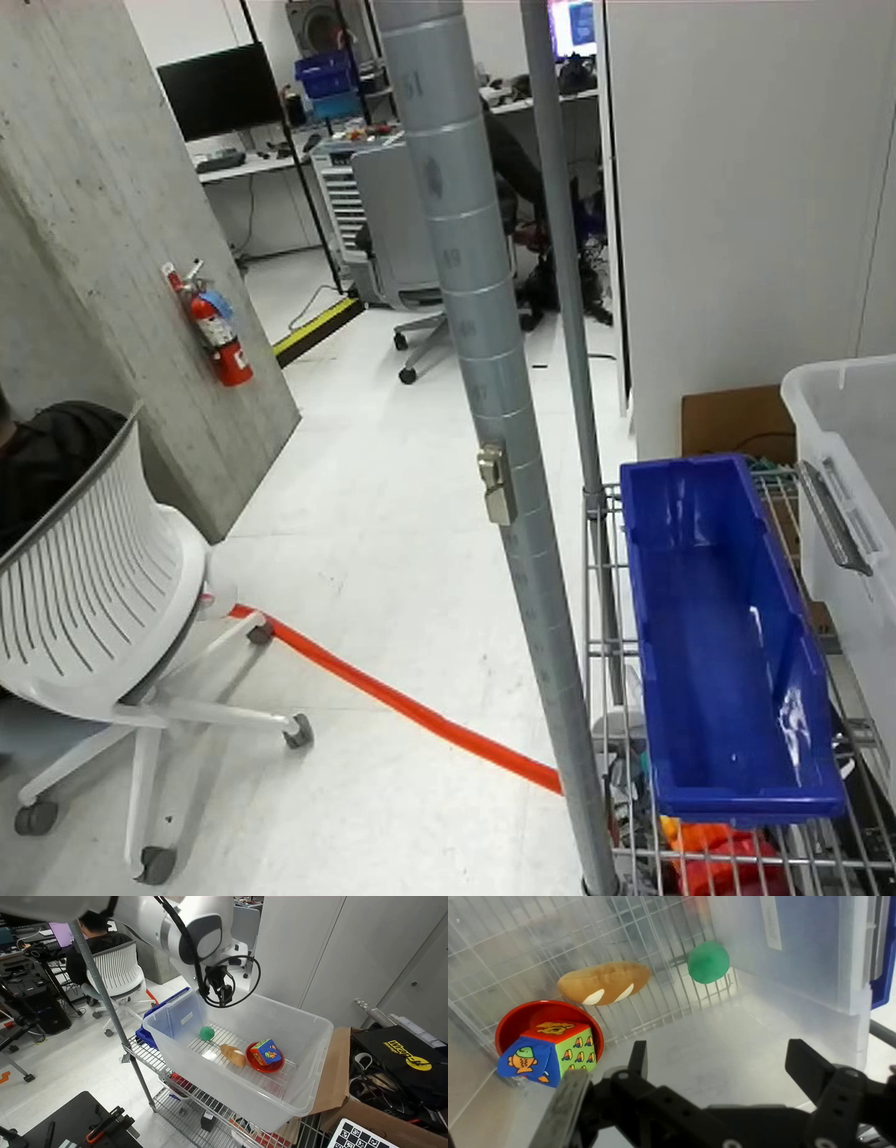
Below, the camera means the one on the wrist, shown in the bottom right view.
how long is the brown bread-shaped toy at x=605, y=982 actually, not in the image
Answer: 141 mm
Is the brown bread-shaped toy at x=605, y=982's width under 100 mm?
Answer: Yep
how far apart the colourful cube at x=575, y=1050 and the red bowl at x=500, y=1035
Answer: 116 mm
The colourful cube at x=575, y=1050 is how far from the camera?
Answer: 396 mm
